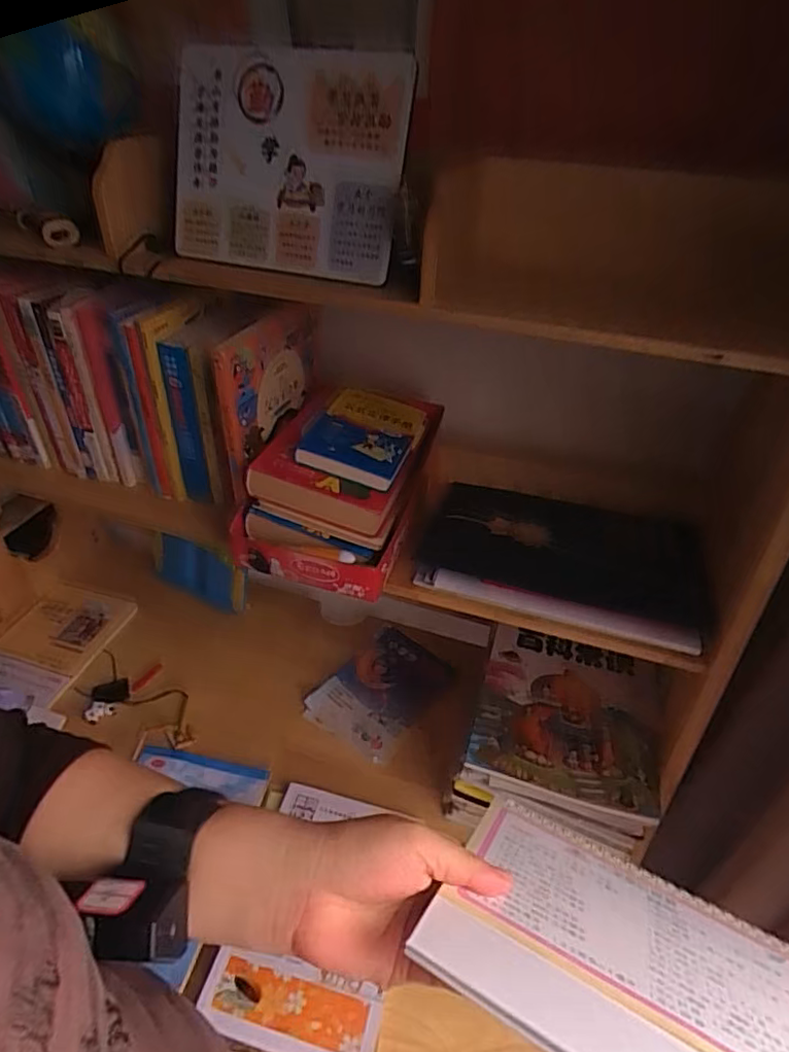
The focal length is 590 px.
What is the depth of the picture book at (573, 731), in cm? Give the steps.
Edges: (464, 752), (660, 804)
Real size: about 25.0 cm
Apparent size = sqrt((660 - 464)^2 + (804 - 752)^2) = 203 px
Depth = focal length * real size / apparent size = 590 * 25.0 / 203 = 72.7 cm
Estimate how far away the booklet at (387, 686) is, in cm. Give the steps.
Edges: (416, 641), (337, 737)
Real size: about 19.6 cm
Apparent size = sqrt((416 - 337)^2 + (737 - 641)^2) = 124 px
Depth = focal length * real size / apparent size = 590 * 19.6 / 124 = 93.3 cm
